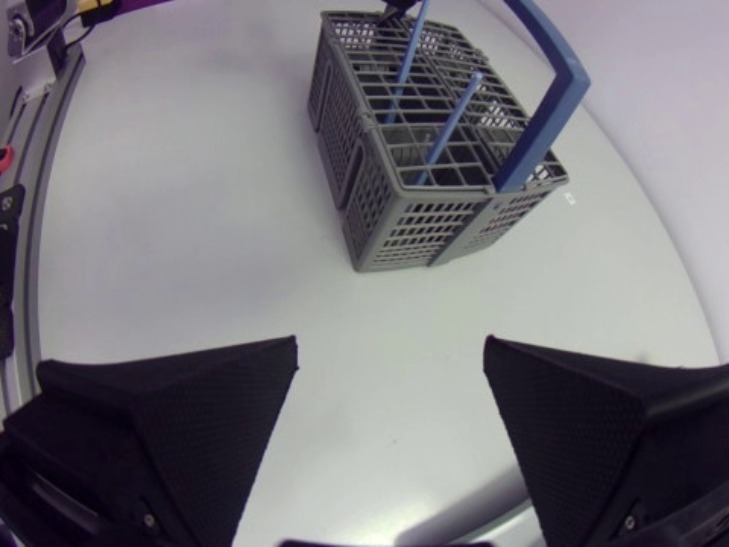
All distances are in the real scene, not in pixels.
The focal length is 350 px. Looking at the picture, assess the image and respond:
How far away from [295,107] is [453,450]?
367mm

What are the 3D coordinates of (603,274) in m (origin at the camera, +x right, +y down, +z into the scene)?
(0.295, 0.004, 0.354)

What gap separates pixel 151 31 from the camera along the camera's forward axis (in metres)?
0.360

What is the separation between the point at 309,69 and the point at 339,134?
195 mm

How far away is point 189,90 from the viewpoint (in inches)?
12.74

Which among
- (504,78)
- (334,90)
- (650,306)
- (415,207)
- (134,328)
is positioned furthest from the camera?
(504,78)

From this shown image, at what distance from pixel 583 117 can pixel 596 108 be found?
0.195ft

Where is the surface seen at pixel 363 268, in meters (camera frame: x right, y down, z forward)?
(-0.001, -0.004, 0.271)

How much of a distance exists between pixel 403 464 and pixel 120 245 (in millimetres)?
287

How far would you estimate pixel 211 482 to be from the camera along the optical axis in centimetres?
5.8

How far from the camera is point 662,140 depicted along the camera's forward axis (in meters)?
0.414

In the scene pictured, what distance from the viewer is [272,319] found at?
9.95 inches

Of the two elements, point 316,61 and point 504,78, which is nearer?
point 316,61

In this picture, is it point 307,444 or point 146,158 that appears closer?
point 307,444

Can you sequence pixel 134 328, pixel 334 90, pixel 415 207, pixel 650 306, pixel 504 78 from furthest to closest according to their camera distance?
pixel 504 78 → pixel 650 306 → pixel 334 90 → pixel 134 328 → pixel 415 207

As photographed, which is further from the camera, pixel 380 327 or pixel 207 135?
pixel 207 135

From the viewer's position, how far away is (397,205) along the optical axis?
18.5cm

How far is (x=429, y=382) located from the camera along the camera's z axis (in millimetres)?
259

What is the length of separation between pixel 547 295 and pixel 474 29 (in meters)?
0.582

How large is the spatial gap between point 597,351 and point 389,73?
34.1 cm

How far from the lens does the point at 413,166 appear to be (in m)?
0.184

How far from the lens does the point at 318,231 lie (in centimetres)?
29.0

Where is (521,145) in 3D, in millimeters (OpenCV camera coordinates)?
(84, -69, 163)
